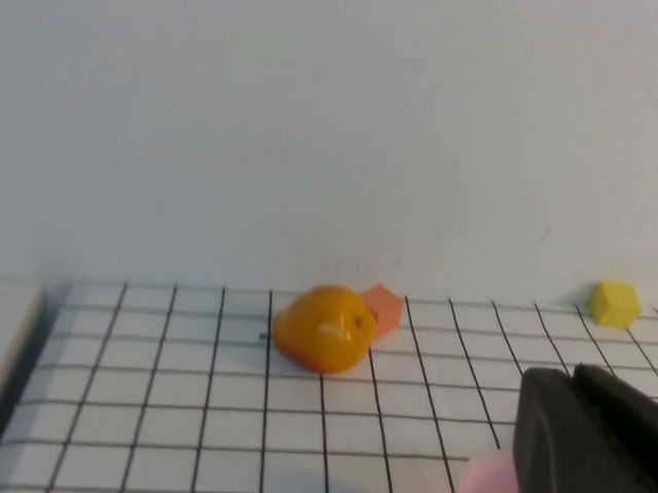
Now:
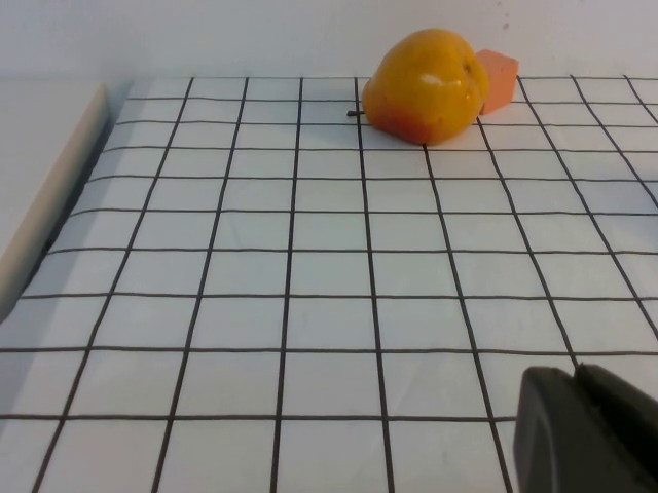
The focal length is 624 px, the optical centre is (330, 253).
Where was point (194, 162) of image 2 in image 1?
[118, 386]
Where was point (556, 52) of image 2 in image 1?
[438, 282]
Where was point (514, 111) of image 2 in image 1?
[399, 336]
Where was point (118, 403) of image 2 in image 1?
out of view
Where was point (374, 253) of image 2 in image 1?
out of view
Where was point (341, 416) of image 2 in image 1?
out of view
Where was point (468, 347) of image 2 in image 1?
out of view
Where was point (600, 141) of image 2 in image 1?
[464, 375]
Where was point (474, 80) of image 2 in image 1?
[362, 332]
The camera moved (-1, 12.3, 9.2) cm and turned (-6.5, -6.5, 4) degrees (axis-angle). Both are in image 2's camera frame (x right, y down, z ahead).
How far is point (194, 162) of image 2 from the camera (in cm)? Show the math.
Match in image 1: (118, 386)
Lens distortion: small
With the camera's turn undone = (118, 386) rotated by (6.5, 6.5, -4) degrees = (204, 322)
Shift in y = 322 - 162 = 160 px
Pixels from centre = 322 - 253 = 69 px
Depth = (focal length * move down - pixels from centre * move ahead) / shift = (624 * 12.3 - 69 * 9.2) / 160 = (7675.2 - 634.8) / 160 = 7040.4 / 160 = 44.0 cm
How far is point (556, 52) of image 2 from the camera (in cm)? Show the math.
Match in image 1: (438, 282)
Lens distortion: small
With the camera's turn undone = (438, 282) rotated by (6.5, 6.5, -4) degrees = (512, 201)
Shift in y = 201 - 52 = 149 px
Pixels from centre = 201 - 253 = -52 px
Depth = (focal length * move down - pixels from centre * move ahead) / shift = (624 * 12.3 - (-52) * 9.2) / 149 = (7675.2 - (-478.4)) / 149 = 8153.6 / 149 = 54.7 cm
